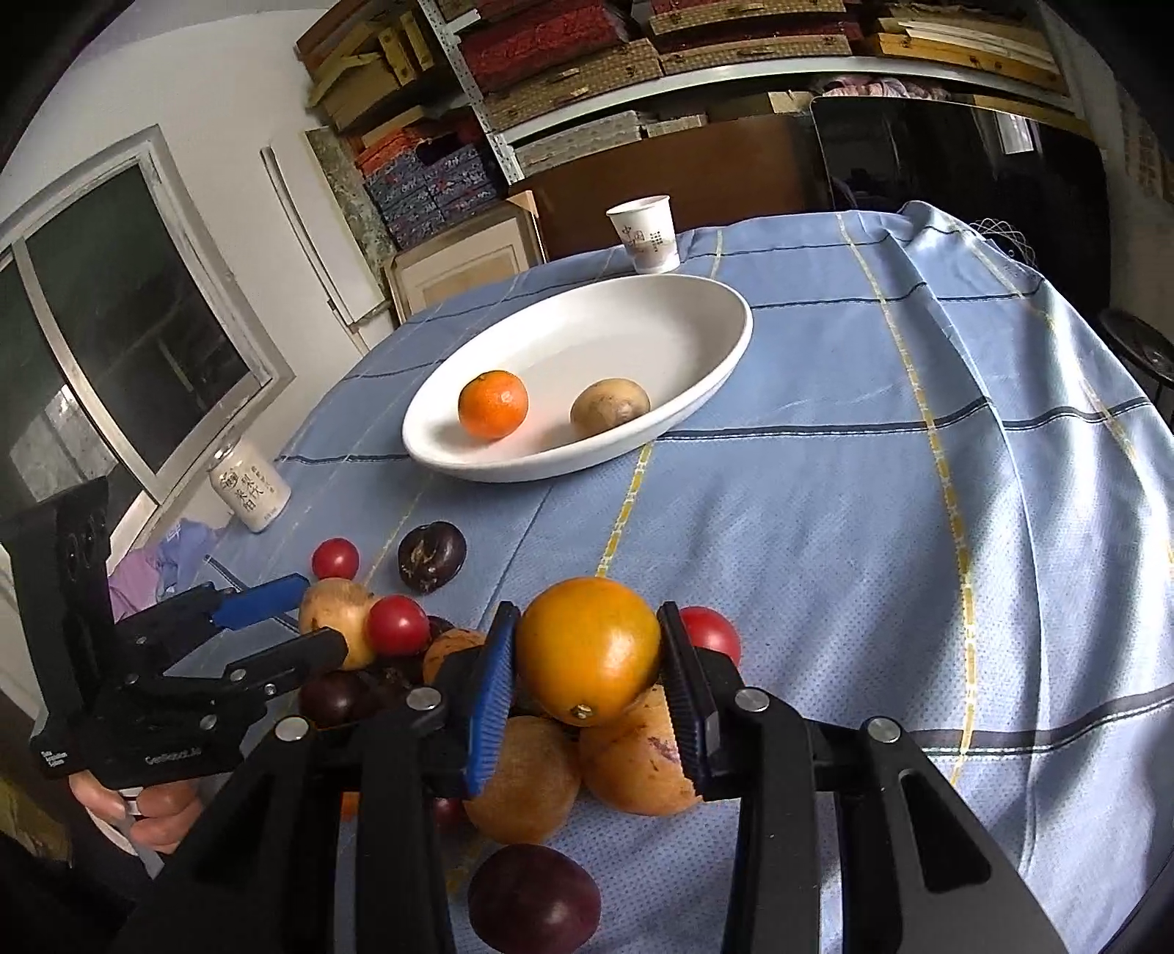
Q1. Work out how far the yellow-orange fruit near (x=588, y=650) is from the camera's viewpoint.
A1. Estimated at 9.8 cm.

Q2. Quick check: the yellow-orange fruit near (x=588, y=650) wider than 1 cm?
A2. yes

